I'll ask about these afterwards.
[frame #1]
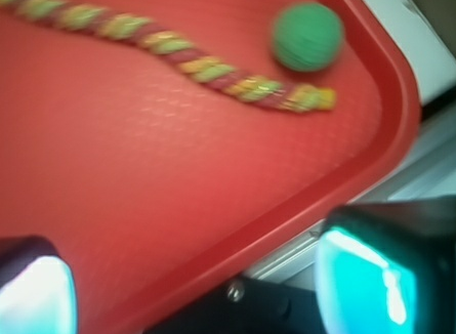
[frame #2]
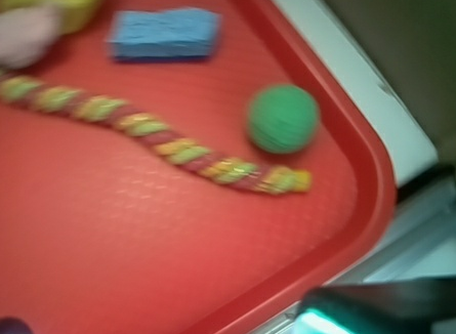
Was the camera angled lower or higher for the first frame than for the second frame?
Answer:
Lower
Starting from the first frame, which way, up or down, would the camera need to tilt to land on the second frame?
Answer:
Up
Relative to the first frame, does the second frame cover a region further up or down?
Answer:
Up
